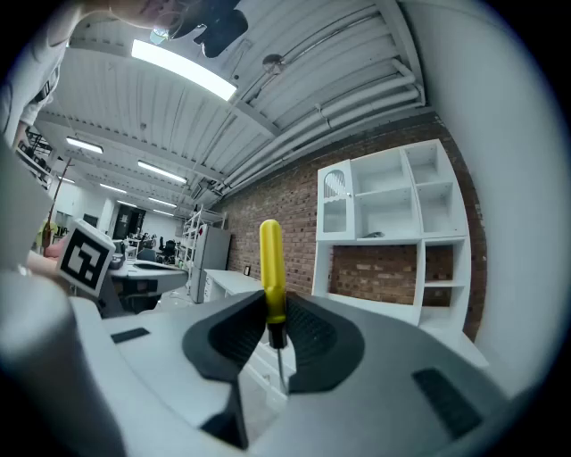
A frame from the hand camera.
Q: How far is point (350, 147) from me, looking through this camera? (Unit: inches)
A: 52.4 in
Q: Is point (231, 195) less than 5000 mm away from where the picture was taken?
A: yes
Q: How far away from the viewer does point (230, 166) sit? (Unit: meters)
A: 2.641 m
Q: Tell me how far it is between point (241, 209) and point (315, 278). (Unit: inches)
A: 85.5 in
